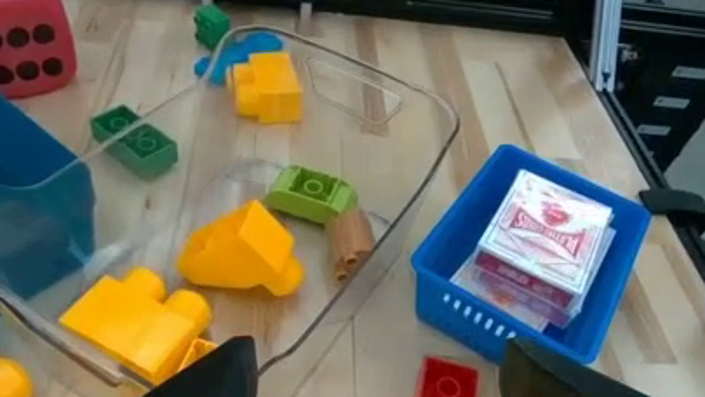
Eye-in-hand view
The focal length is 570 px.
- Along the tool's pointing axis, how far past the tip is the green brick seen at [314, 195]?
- I'd say 300 mm.
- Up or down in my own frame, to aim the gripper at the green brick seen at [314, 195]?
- Move down.
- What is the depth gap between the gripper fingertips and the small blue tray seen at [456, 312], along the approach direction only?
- I'd say 218 mm.
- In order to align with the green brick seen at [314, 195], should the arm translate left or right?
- Should be left.
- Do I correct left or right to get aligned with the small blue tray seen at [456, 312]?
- Looks like right.
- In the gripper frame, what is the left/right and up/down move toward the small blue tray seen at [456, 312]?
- Move 64 mm right and 87 mm down.
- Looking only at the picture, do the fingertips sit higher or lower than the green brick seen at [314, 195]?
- In the picture, the fingertips appear lower than the green brick seen at [314, 195].
